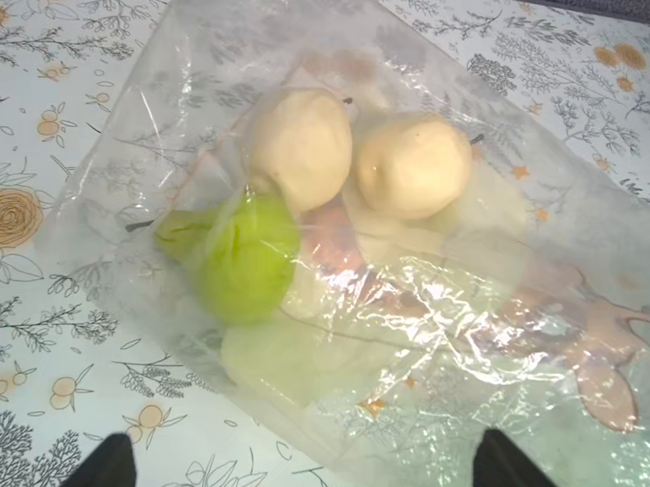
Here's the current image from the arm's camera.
The left/right gap between the gripper fingers and the bag at <267, 261> measures 16 mm to the left.
Moving straight along its axis, the tool tip reaches the level of the bag at <267, 261> after 126 mm.
